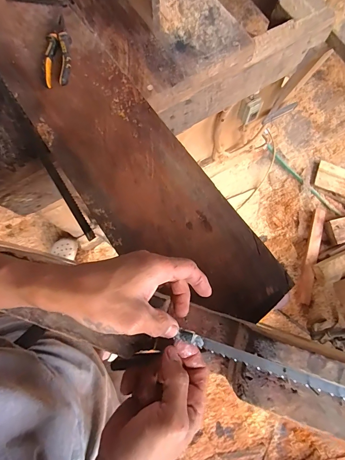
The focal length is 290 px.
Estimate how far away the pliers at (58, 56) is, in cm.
58.6
